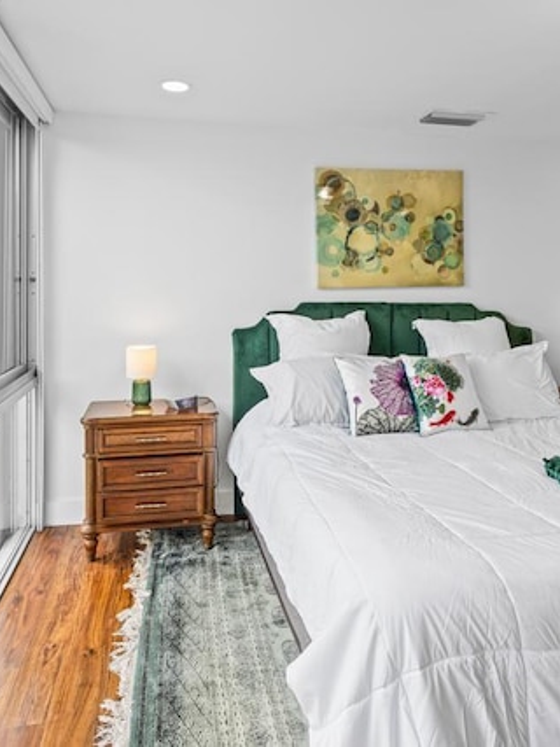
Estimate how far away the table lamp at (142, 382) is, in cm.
343.8
